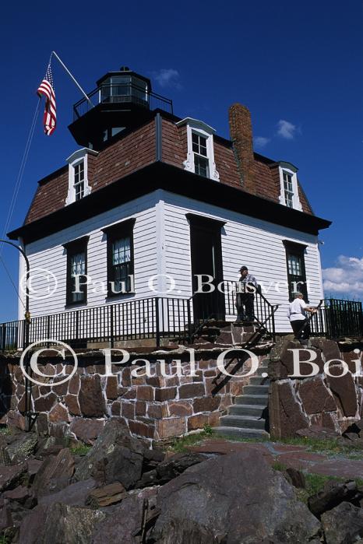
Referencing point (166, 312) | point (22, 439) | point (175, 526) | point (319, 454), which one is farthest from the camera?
point (166, 312)

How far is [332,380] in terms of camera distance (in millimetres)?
10094

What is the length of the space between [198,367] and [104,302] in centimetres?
482

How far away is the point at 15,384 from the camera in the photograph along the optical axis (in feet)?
43.9

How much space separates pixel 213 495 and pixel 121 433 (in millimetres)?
2509

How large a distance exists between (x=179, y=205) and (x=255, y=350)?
4497 mm

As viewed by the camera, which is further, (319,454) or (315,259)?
(315,259)

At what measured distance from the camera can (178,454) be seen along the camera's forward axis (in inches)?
267

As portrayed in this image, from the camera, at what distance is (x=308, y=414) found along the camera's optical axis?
909 centimetres

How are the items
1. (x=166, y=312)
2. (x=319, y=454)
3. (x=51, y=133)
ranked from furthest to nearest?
(x=51, y=133) → (x=166, y=312) → (x=319, y=454)

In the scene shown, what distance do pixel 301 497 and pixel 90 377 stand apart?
640 centimetres

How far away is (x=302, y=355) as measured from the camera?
945 centimetres

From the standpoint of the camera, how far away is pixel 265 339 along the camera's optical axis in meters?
12.1

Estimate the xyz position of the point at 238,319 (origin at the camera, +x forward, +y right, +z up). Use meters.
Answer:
(13.33, 1.66, -1.38)

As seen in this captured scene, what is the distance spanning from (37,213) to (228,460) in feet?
46.0

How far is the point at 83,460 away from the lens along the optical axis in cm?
705

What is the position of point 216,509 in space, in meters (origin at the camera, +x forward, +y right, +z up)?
(4.89, 0.38, -2.53)

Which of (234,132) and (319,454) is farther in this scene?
(234,132)

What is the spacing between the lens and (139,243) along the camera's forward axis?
41.7 feet

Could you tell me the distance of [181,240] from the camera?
1257 cm

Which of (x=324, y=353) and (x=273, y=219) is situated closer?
(x=324, y=353)

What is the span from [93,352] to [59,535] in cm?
566

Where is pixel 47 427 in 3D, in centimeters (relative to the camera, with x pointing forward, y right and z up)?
(1176, -342, -399)
